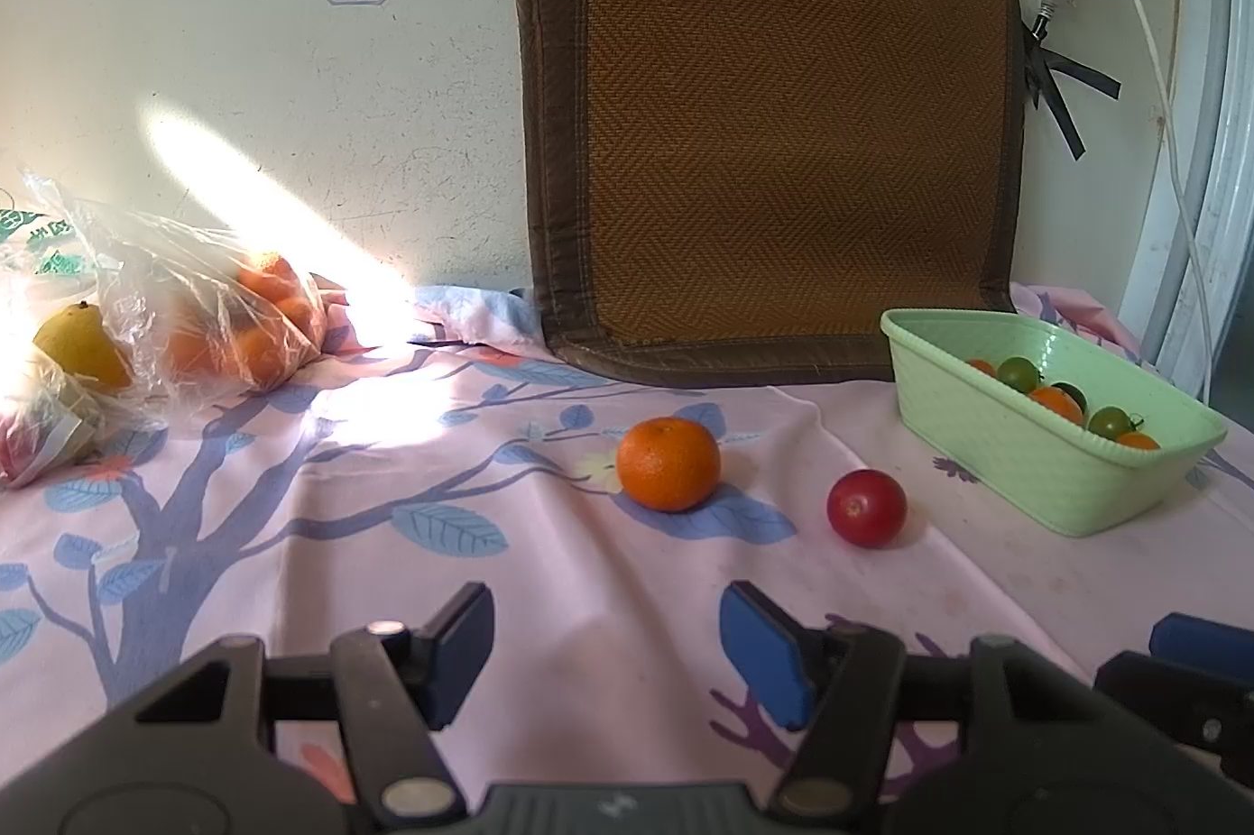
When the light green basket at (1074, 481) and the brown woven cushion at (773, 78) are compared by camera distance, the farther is the brown woven cushion.
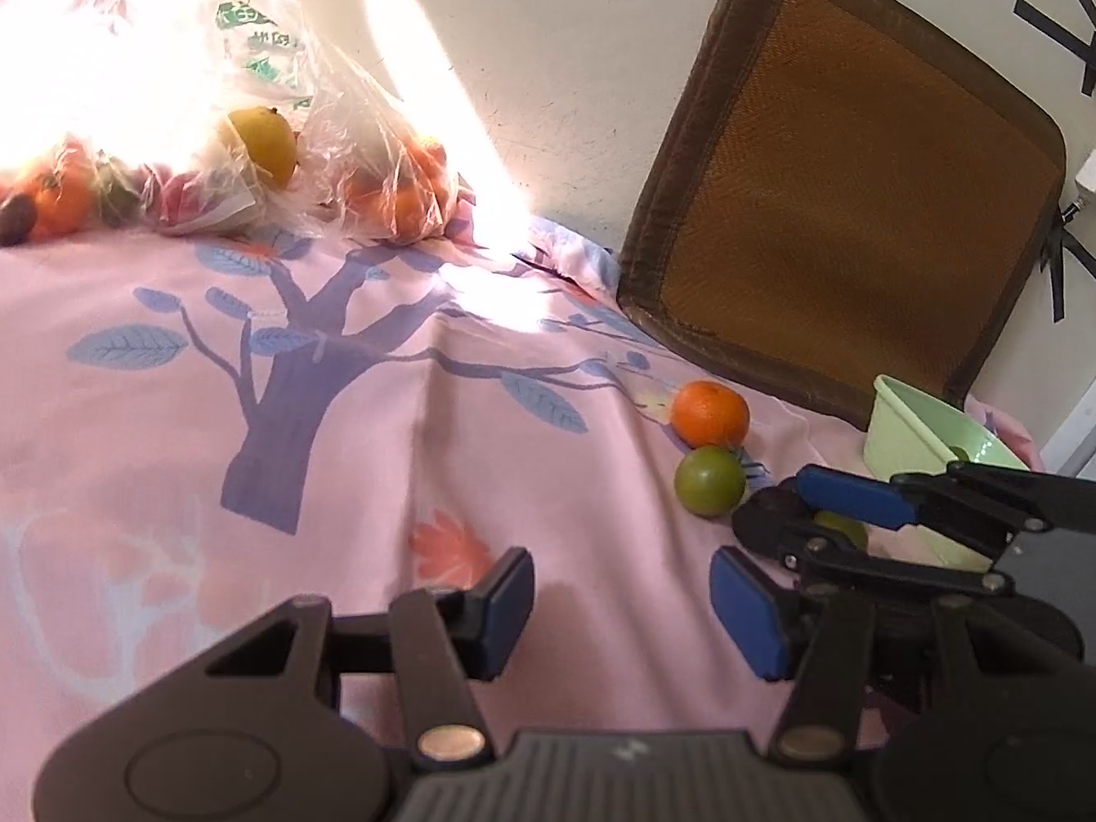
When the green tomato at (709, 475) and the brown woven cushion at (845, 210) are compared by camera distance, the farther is the brown woven cushion.
